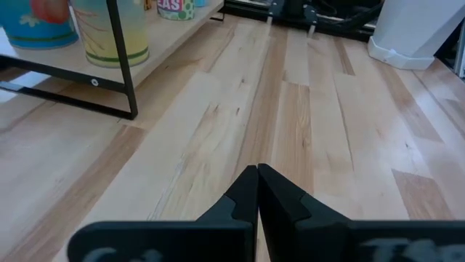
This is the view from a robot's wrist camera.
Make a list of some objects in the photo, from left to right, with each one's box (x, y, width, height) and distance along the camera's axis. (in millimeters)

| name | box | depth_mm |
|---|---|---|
| blue painted tin can | [0, 0, 78, 49] | 241 |
| yellow painted tin can | [73, 0, 76, 68] | 219 |

